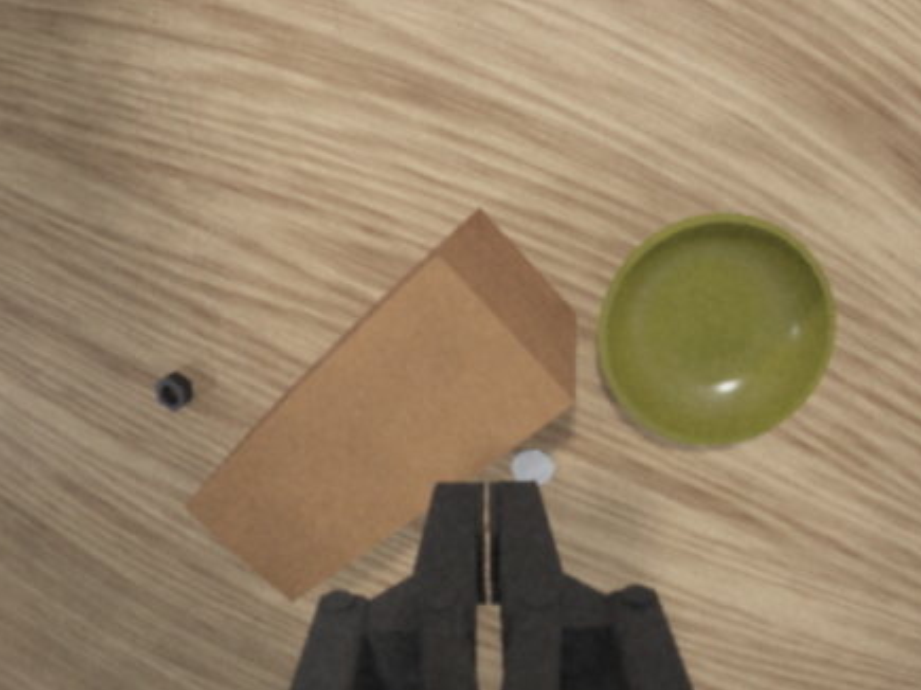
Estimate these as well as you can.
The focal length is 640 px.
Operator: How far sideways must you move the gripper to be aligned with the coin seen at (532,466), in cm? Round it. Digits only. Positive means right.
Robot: +2
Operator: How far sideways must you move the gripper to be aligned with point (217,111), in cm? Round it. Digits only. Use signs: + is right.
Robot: -11
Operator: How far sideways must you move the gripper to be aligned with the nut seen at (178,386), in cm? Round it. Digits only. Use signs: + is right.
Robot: -14
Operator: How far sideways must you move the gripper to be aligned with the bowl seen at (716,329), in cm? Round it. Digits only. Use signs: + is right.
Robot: +9
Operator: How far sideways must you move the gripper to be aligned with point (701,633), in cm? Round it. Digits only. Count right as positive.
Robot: +11
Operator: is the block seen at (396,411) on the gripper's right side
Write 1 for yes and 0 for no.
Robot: 0
